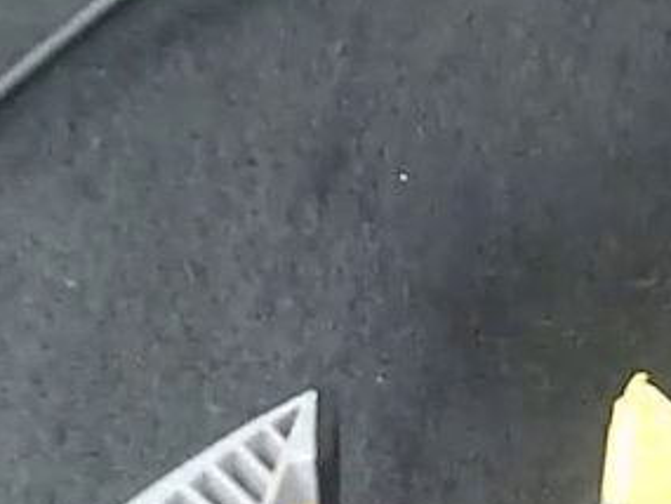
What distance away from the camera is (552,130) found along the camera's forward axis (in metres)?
0.137

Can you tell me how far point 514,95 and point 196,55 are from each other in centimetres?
4.1

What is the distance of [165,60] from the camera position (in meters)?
0.138

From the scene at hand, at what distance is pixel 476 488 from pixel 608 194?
0.044m

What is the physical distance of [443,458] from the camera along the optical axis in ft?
0.480

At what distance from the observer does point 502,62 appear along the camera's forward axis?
136 mm

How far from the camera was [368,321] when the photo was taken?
143mm

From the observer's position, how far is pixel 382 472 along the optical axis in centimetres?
14.7

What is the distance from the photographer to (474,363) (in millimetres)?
144

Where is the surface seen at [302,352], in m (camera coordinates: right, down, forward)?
(-0.004, 0.014, 0.145)

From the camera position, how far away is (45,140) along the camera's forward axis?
0.141 meters

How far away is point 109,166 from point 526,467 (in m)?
0.069

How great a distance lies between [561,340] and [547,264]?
11 mm

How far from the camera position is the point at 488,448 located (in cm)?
14.6

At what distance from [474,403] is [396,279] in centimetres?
2.0

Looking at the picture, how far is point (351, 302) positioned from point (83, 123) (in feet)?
0.138

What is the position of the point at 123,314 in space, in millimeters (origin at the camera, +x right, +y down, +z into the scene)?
(-28, 8, 145)

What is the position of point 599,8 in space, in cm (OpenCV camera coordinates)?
(3.3, -3.1, 13.4)
